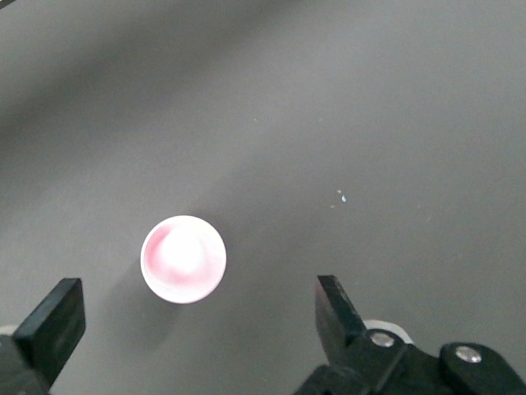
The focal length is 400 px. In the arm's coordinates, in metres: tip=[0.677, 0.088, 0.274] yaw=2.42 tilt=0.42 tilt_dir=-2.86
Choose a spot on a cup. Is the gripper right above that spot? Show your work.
Cup: pixel (184, 259)
Where the gripper would land: (163, 281)
Offset right in the image ≈ 0.018 m
Offset up in the image ≈ 0.019 m
Image right, in the arm's axes = (cos(yaw), sin(yaw)) = (cos(2.42), sin(2.42)) = (-0.751, 0.661)
Image up, in the arm's axes = (-sin(yaw), cos(yaw)) = (-0.661, -0.751)
Move = offset right · image right + offset up · image up = 0.018 · (-0.751, 0.661) + 0.019 · (-0.661, -0.751) = (-0.026, -0.002) m
New position = tip + move = (0.677, 0.088) + (-0.026, -0.002) = (0.651, 0.086) m
Distance to move = √((-0.026)² + (-0.002)²) = 0.026 m
Lined up (within 0.02 m)? 0.026 ≥ 0.02, so no
